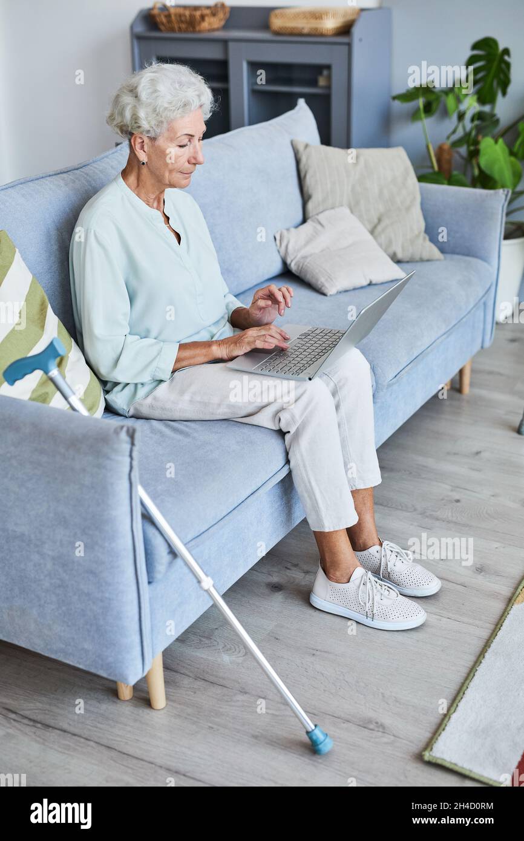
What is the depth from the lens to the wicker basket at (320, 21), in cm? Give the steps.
Opposite edges: (268, 22), (355, 21)
Real size across the view ≈ 36.5 cm
Size in pixels = sqrt((355 - 268)^2 + (22 - 21)^2) = 87 px
Focal length ≈ 890 px
Depth = focal length * real size / size in pixels = 890 * 36.5 / 87 = 373.4 cm
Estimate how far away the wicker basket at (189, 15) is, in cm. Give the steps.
Opposite edges: (149, 17), (229, 15)
Real size across the view ≈ 36.6 cm
Size in pixels = sqrt((229 - 149)^2 + (17 - 15)^2) = 80 px
Depth = focal length * real size / size in pixels = 890 * 36.6 / 80 = 407.2 cm
